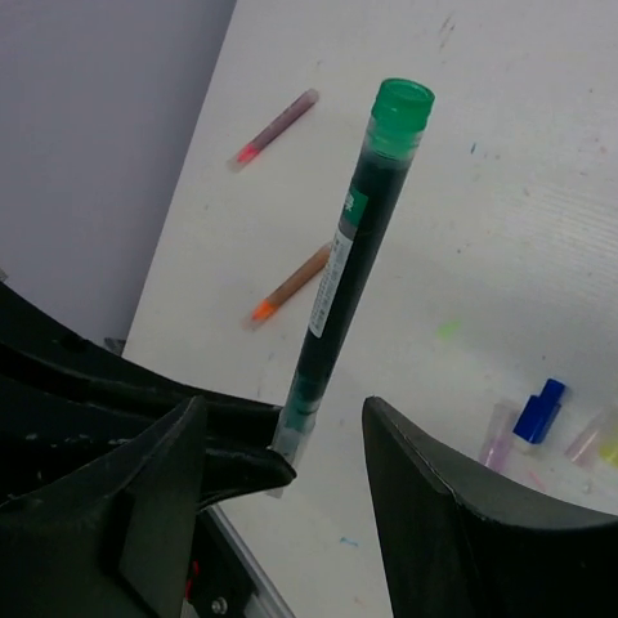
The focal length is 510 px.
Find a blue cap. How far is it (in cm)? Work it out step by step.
Pixel: (542, 406)
Edges: (525, 440), (555, 381)
Span in pixels = sqrt((555 - 525)**2 + (440 - 381)**2) = 66 px
Physical span ~ 3.4 cm
Distance from the camera = focal length * physical span / span in pixels = 510 * 3.4 / 66 = 26.3 cm
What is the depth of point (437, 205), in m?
0.324
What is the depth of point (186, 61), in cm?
57.3
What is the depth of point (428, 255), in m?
0.325
